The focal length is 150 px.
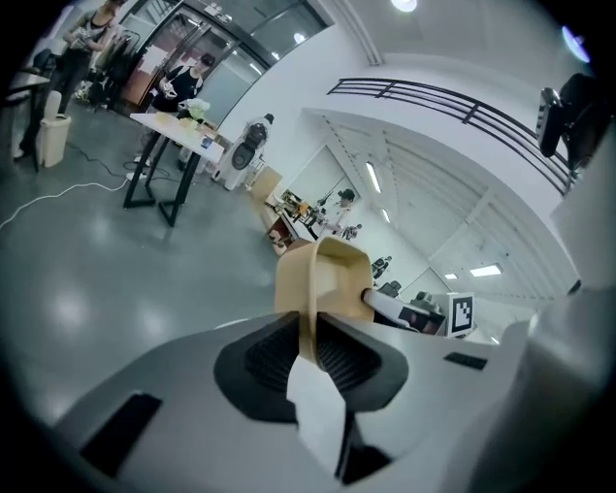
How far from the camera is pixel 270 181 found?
3.788m

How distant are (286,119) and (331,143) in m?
1.544

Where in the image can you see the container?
(331, 275)

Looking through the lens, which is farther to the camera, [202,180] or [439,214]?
[439,214]

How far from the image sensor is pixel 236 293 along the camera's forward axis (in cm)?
113.9

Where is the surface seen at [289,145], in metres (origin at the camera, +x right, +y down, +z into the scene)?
(-0.479, -2.648, 3.351)

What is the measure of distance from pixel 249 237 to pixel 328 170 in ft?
12.634

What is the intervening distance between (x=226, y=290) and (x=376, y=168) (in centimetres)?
414.1

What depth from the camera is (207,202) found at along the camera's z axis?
1.725 metres

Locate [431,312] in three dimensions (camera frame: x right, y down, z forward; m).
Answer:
(0.170, 0.093, 0.158)

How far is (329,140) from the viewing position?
3.699m

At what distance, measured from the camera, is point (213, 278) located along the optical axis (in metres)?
1.079

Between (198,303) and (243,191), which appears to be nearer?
(198,303)

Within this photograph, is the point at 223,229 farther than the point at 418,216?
No

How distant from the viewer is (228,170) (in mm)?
2335

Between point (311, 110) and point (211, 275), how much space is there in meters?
3.747

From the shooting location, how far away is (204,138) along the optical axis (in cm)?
77.2

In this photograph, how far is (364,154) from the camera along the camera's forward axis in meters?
3.330
